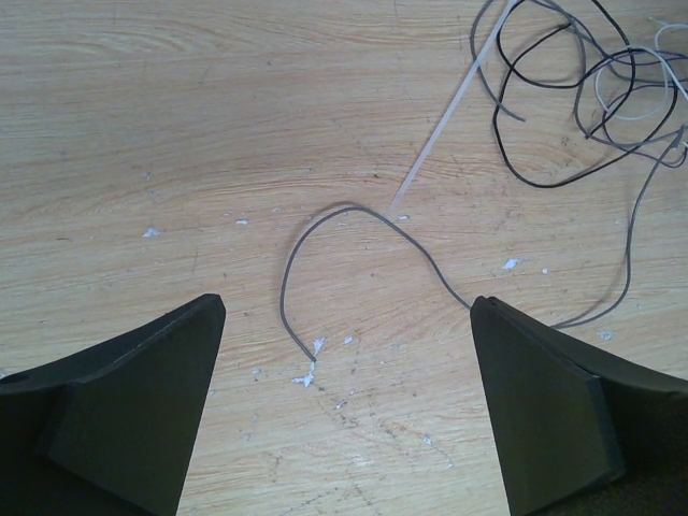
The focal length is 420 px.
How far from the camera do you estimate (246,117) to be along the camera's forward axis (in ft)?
1.094

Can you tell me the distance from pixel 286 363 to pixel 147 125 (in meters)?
0.211

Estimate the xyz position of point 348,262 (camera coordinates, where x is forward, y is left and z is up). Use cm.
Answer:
(34.2, -0.5, -0.3)

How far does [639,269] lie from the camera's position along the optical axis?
397 mm

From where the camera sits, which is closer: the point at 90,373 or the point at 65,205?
the point at 90,373

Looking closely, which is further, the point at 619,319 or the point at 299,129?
the point at 619,319

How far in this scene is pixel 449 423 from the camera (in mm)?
350

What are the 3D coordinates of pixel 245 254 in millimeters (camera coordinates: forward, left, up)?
(327, 75, 4)

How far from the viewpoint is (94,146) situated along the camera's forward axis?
1.014 ft

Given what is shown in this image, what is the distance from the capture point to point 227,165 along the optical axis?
32.8 cm

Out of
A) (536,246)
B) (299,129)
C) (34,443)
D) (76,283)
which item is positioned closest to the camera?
(34,443)

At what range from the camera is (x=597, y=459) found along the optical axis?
72 millimetres

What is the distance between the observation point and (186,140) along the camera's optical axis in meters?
0.323

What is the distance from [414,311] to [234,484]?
0.192m

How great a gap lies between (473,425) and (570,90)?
1.052ft

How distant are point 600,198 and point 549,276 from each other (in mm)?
94

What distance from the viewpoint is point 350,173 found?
1.140 ft

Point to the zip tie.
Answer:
(445,119)
